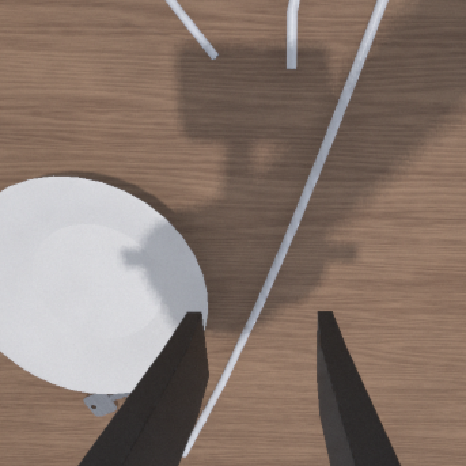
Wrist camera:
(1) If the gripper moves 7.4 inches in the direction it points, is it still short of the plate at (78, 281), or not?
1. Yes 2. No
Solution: 2
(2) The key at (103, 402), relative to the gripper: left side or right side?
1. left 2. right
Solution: 1
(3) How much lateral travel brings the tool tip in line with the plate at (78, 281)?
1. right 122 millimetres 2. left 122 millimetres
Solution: 2
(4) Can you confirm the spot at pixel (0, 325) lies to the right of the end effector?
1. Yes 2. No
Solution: 2
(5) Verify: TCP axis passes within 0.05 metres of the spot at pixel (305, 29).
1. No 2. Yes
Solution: 1
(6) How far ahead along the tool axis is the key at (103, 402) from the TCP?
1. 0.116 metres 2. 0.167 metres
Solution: 1
